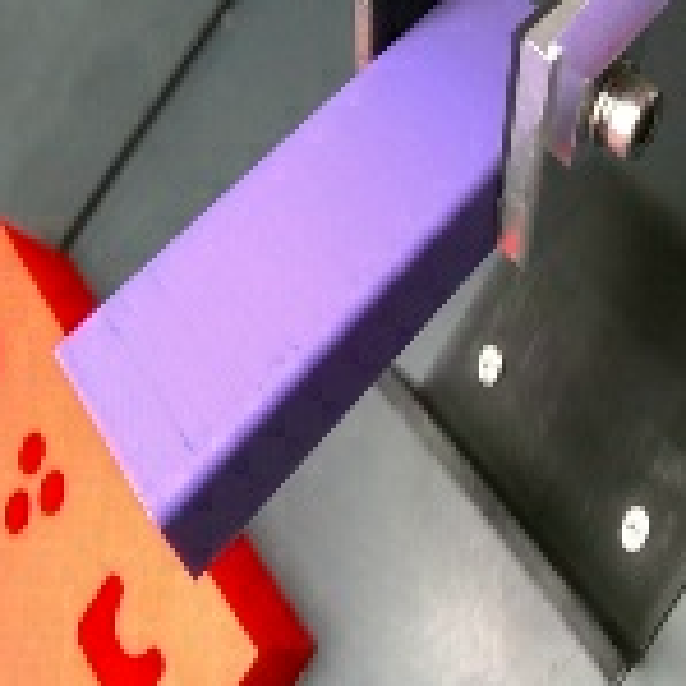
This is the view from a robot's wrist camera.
Is the spot at pixel (89, 287) nearer the camera than the spot at pixel (296, 214), or is it the reverse? Answer in a sentence.
It looks like the spot at pixel (296, 214) is nearer.

distance camera the spot at pixel (356, 191)
[mm] Tell me briefly.
Maybe 145 millimetres.

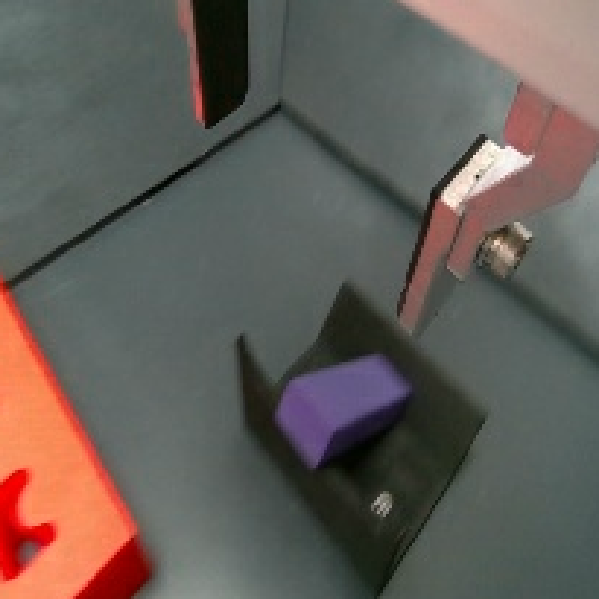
Is the spot at pixel (220, 577) nearer the camera than the spot at pixel (220, 360), or is it the reverse? Answer in a sentence.
It looks like the spot at pixel (220, 577) is nearer.

distance camera the spot at pixel (13, 4)
[mm] Tell me briefly.
Maybe 372 millimetres.

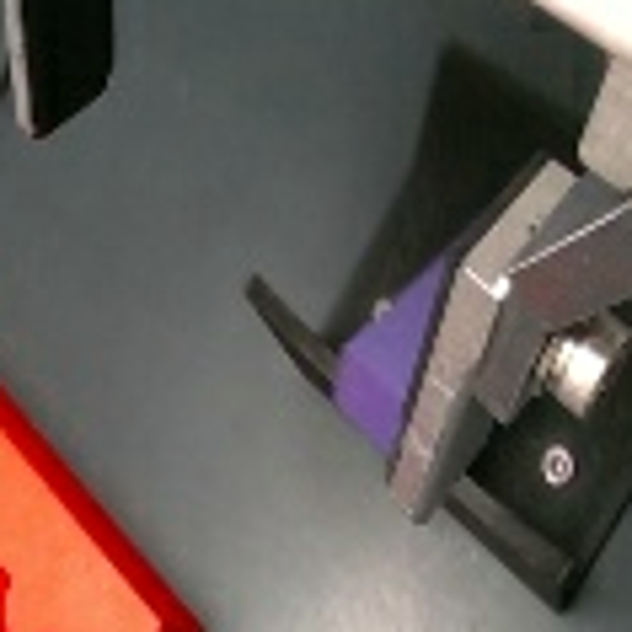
Is the spot at pixel (109, 623) nearer the camera than the spot at pixel (104, 184), or is it the reverse? Answer in a sentence.
It looks like the spot at pixel (109, 623) is nearer.

distance camera the spot at pixel (409, 174)
[mm] Tell me briefly.
Maybe 356 millimetres.

